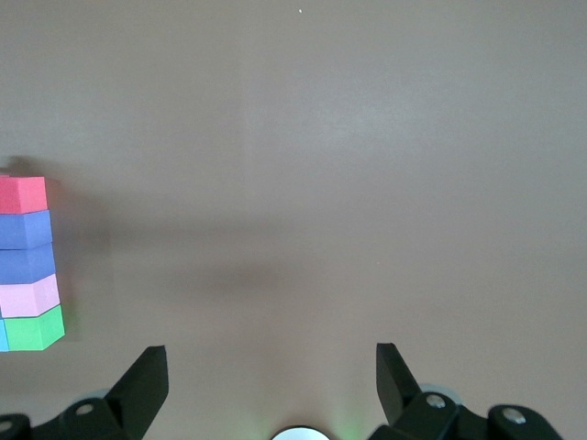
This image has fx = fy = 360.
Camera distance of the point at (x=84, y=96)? 60.9 cm.
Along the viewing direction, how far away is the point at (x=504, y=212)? 63.1 cm.
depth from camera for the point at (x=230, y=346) 68.0 cm.
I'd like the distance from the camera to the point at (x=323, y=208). 63.5 cm.
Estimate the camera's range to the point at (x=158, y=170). 62.8 cm.
